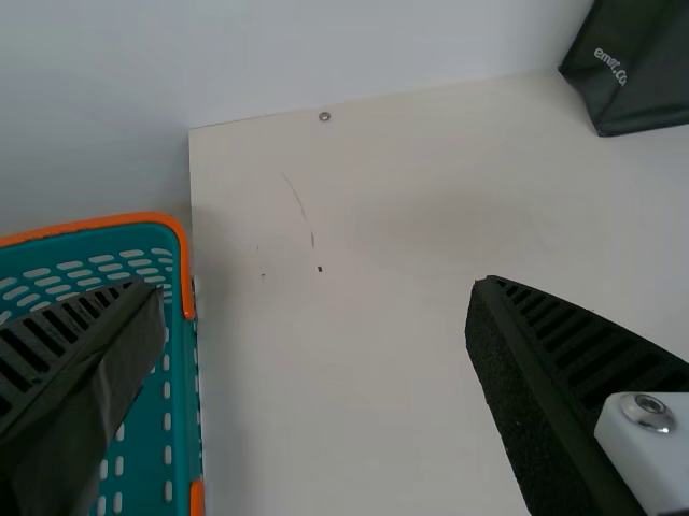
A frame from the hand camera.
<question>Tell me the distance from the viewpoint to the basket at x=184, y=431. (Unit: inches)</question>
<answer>12 in</answer>
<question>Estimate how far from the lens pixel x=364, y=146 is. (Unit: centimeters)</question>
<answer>50 cm</answer>
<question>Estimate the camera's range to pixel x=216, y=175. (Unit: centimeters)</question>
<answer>49 cm</answer>
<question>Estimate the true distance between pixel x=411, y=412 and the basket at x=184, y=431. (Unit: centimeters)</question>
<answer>19 cm</answer>
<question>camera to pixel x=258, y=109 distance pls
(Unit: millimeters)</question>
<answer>511 mm</answer>
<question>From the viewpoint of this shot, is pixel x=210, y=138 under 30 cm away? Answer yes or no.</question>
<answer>no</answer>
